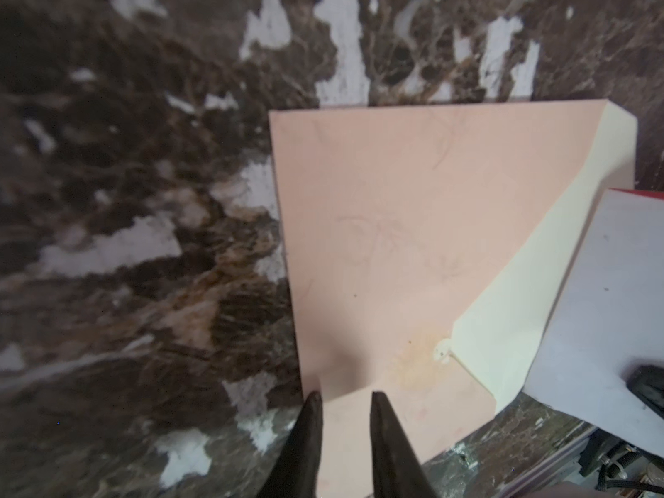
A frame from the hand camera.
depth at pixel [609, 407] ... 14cm
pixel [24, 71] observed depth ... 5cm
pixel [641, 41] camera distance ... 9cm
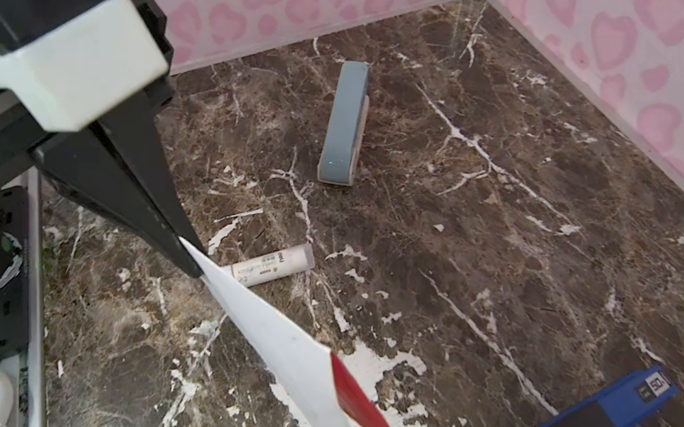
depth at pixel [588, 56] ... 65cm
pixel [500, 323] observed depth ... 45cm
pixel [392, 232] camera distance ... 51cm
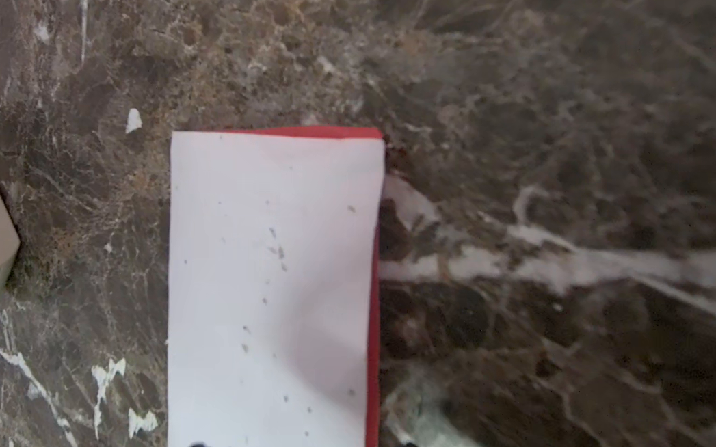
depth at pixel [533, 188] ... 10cm
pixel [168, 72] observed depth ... 15cm
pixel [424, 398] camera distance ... 12cm
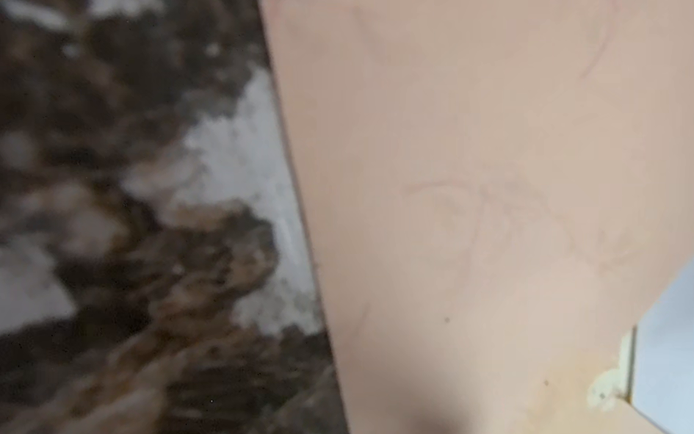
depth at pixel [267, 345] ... 7cm
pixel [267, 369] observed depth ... 7cm
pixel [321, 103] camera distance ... 6cm
